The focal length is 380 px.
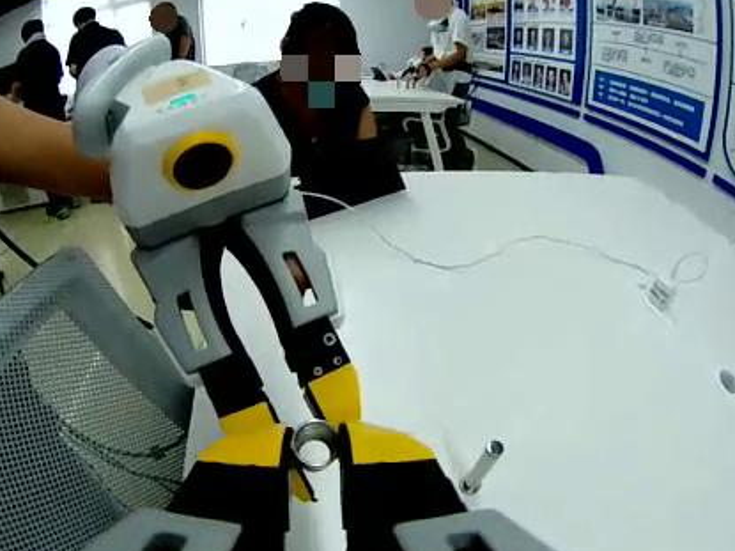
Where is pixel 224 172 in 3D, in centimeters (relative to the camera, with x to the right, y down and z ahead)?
(-5.3, -3.8, 12.9)

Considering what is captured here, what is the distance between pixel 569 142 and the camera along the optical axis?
2658mm

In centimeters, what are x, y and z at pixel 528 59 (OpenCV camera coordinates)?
(158.8, -196.5, 286.2)

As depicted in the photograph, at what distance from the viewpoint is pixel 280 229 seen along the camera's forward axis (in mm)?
163

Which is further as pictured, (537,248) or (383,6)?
(383,6)

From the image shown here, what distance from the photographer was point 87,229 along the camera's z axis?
7.540 ft

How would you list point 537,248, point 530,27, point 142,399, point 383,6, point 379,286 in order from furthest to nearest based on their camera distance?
1. point 383,6
2. point 530,27
3. point 537,248
4. point 379,286
5. point 142,399

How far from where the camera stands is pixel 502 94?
346.2 cm

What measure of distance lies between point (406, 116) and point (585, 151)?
149.0 centimetres

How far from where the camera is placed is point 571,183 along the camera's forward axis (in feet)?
2.725

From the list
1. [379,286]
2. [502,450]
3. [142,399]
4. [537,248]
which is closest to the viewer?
[502,450]

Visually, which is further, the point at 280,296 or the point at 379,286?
the point at 379,286

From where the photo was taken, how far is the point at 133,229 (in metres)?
0.130

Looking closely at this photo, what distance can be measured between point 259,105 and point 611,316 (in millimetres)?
471

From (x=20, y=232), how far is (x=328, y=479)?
3.623 m

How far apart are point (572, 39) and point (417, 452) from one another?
3.280 meters

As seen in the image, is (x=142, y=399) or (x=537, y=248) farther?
(x=537, y=248)

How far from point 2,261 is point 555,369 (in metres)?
3.320

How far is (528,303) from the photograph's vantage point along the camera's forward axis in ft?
1.407

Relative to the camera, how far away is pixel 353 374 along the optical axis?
0.495ft

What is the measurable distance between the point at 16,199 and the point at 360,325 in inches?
171.77

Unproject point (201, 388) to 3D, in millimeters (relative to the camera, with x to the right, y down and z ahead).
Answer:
(-145, 104, 300)

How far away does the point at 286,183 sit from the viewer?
16.1 centimetres
